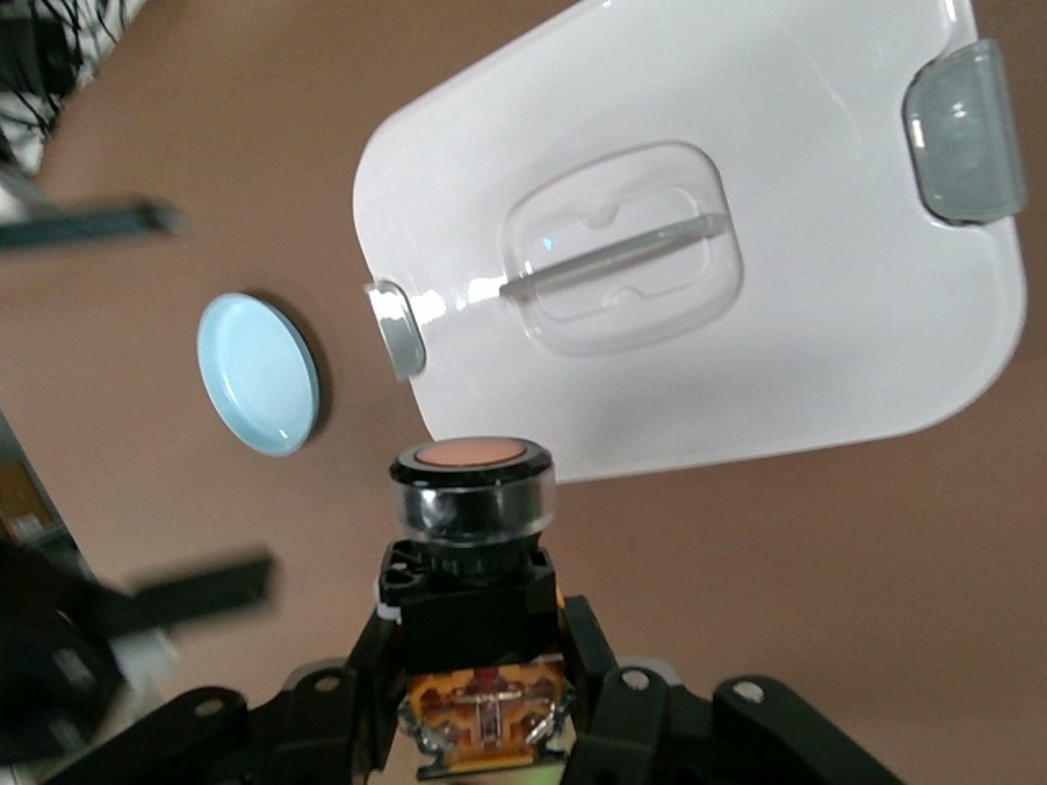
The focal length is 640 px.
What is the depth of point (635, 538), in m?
0.556
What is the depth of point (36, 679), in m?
0.186
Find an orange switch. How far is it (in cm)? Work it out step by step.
Position in the image: (471, 491)
Edges: (399, 612), (559, 597)
Span in the image = √((559 - 399)² + (612 - 597)²) = 161 px
Actual span ≈ 3.3 cm
Depth = focal length · actual span / span in the image = 640 · 3.3 / 161 = 13.1 cm
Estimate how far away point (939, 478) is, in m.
0.428
